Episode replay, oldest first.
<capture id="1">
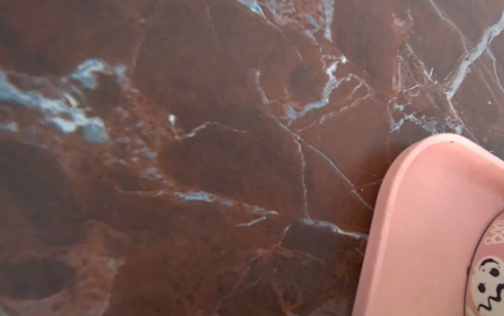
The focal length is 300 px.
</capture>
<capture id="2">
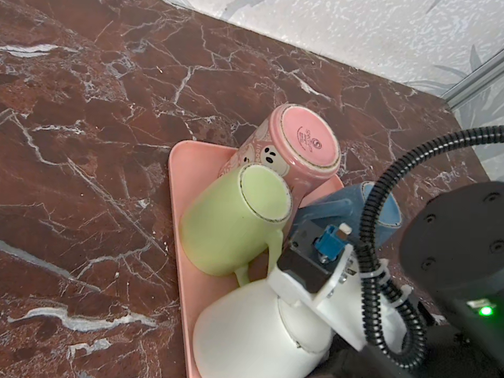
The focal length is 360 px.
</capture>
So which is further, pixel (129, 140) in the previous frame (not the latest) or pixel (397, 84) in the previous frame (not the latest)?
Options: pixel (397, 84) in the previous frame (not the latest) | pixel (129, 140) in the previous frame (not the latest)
pixel (397, 84) in the previous frame (not the latest)
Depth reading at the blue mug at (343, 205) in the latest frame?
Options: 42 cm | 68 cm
42 cm
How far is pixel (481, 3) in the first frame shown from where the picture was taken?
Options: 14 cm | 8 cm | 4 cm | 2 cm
14 cm
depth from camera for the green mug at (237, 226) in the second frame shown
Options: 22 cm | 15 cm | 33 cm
33 cm
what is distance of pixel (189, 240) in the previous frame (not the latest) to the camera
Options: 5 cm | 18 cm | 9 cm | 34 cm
9 cm
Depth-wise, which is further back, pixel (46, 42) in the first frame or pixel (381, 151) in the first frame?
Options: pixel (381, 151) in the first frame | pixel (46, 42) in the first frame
pixel (381, 151) in the first frame
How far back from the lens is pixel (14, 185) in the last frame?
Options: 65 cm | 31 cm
31 cm
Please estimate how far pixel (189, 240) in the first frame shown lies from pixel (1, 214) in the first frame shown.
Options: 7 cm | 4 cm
4 cm
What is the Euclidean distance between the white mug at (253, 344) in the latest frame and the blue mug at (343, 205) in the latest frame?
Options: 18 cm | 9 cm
18 cm
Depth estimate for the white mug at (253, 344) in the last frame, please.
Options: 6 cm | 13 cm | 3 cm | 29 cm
29 cm
